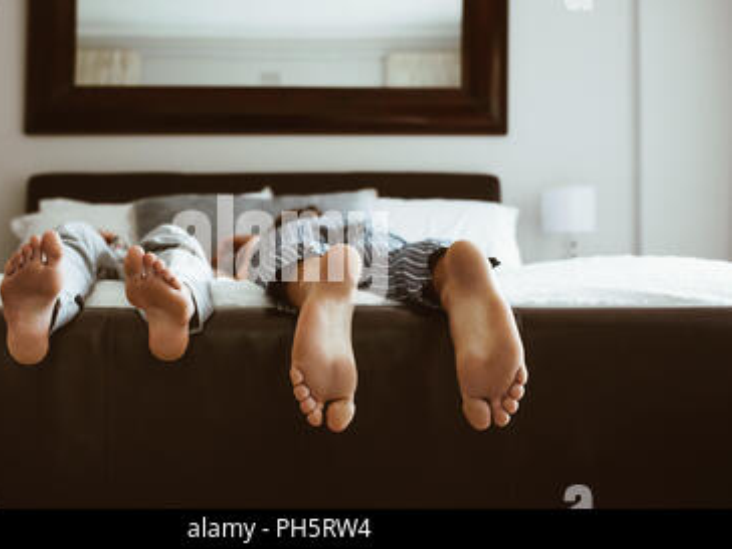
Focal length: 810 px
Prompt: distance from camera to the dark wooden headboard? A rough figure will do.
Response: Around 3.4 meters.

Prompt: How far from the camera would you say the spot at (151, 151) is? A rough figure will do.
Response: Somewhere near 3.6 meters.

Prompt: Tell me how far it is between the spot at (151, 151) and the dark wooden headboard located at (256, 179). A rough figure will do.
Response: Roughly 0.5 meters.

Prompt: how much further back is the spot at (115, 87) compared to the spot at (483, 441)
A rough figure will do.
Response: I'd say 1.9 meters.

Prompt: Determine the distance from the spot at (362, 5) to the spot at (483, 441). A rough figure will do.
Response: approx 2.5 meters

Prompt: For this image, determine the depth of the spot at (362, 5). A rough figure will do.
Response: The spot at (362, 5) sits about 3.6 meters away.

